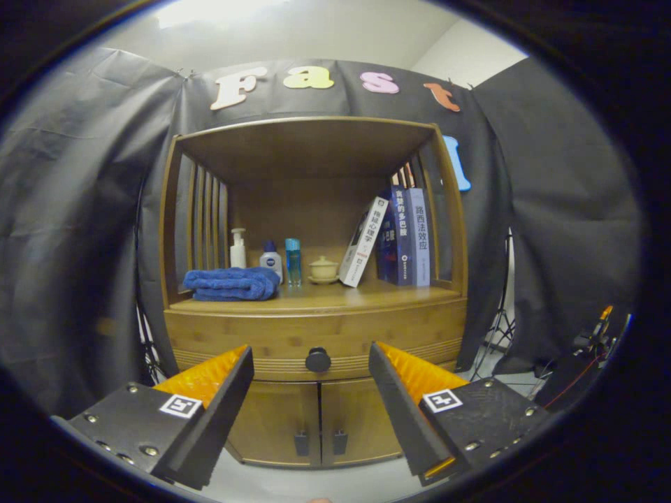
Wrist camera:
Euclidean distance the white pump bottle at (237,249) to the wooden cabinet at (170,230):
27.1 cm.
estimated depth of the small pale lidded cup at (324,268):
59.2 cm.
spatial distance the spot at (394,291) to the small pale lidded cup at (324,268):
20.8 cm.
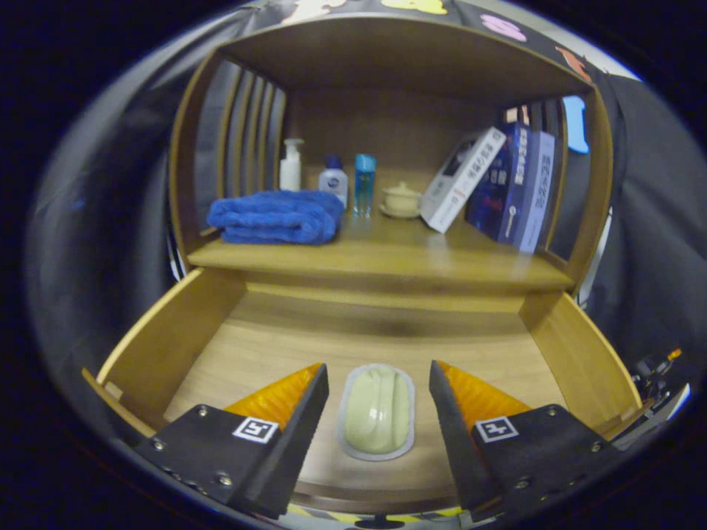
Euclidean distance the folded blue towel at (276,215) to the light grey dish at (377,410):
28.0 cm.
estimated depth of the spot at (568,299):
22.7 cm.
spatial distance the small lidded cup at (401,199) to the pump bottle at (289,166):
24.8 cm.
